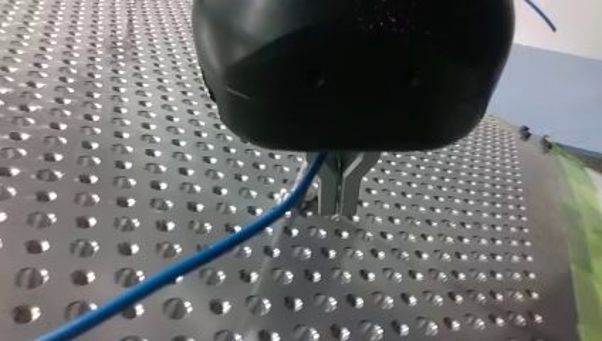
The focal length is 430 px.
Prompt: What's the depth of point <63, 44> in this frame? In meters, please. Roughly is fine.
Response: 0.29 m

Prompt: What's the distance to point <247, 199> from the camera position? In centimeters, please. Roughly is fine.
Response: 21 cm

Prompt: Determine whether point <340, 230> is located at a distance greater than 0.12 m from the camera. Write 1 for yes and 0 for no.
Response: 1

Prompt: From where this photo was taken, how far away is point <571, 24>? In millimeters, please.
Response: 936 mm

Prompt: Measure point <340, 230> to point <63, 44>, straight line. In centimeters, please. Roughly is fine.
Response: 23 cm

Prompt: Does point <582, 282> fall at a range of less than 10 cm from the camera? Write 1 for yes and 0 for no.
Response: 0

